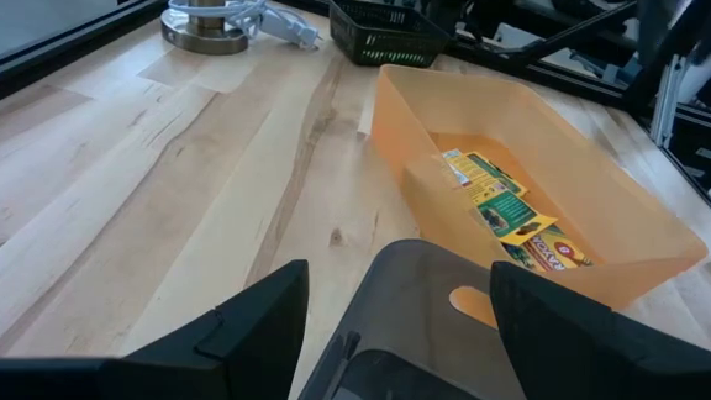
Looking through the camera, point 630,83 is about 71.0 cm away.
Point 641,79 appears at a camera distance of 65.2 cm.
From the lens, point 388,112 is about 36.3 cm away.
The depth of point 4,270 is 21.3 cm.
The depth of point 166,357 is 5.8 cm.
